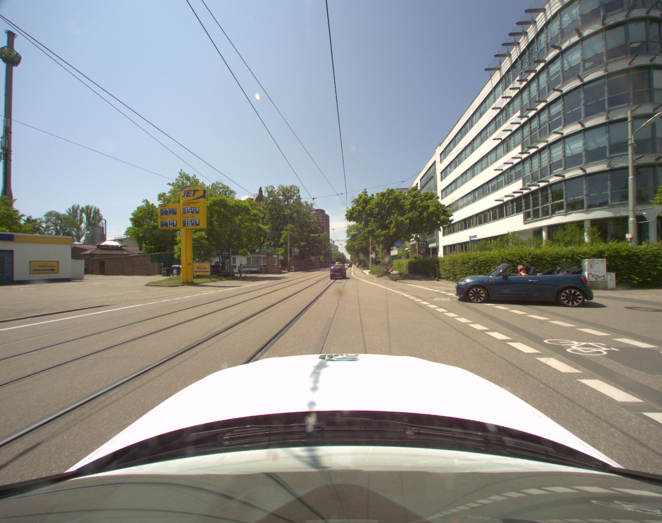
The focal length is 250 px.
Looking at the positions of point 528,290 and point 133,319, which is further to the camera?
point 528,290

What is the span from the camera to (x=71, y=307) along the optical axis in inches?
412

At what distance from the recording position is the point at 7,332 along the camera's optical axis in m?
6.36

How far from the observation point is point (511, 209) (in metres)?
23.8

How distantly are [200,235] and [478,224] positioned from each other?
31.6m

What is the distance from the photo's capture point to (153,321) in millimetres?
7061

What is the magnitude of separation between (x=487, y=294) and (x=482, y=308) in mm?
1125

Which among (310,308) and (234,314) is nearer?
(234,314)

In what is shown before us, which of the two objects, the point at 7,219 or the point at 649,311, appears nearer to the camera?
the point at 649,311

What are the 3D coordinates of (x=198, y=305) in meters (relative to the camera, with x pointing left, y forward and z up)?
(5.62, 10.10, -1.83)

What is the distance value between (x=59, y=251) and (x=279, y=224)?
42.0 m

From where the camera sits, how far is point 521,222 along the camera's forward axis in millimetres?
22372

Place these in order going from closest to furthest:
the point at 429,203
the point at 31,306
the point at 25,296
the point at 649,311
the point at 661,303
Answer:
1. the point at 649,311
2. the point at 661,303
3. the point at 31,306
4. the point at 25,296
5. the point at 429,203

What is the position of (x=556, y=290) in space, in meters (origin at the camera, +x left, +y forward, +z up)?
(-6.91, 7.74, -0.95)

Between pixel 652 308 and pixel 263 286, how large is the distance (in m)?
18.7

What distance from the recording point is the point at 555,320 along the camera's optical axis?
607cm

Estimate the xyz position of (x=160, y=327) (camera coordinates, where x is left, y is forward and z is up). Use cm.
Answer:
(446, 630, -170)

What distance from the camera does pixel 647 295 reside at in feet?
31.0

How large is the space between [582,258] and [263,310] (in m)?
14.4

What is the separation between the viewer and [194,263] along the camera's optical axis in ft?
77.3

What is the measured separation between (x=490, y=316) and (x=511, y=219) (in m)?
21.9

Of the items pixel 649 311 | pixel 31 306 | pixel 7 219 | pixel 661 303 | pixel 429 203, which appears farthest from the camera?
pixel 7 219

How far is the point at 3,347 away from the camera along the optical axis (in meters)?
5.08
